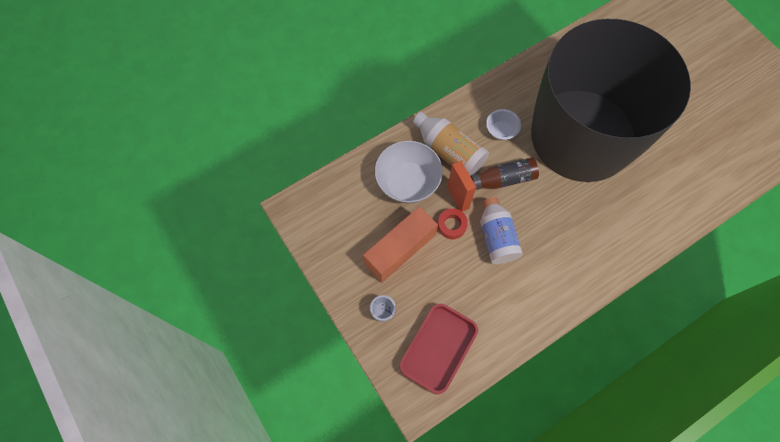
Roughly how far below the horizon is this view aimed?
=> ~69 degrees
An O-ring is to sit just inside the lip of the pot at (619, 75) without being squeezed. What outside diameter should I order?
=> ~24 cm
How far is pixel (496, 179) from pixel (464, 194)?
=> ~9 cm
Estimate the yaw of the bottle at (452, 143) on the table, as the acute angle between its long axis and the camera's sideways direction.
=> ~42 degrees
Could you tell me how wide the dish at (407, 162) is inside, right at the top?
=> ~13 cm
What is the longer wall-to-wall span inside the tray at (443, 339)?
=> ~13 cm
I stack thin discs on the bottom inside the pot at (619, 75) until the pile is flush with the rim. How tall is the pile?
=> ~20 cm
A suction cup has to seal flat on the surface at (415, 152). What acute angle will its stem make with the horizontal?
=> ~25 degrees
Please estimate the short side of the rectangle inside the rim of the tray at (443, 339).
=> ~8 cm
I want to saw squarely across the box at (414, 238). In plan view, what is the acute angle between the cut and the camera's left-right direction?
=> ~48 degrees
